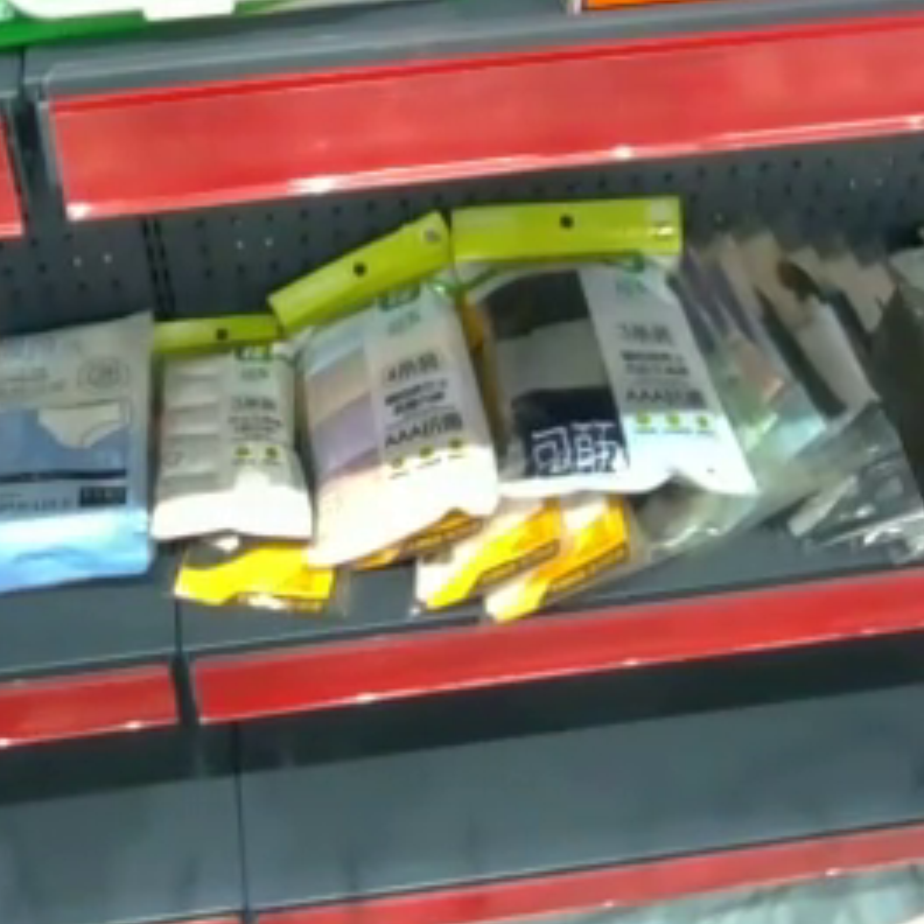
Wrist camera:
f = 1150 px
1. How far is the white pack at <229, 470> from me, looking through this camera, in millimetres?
709 millimetres
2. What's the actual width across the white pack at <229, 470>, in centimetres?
8.7 centimetres
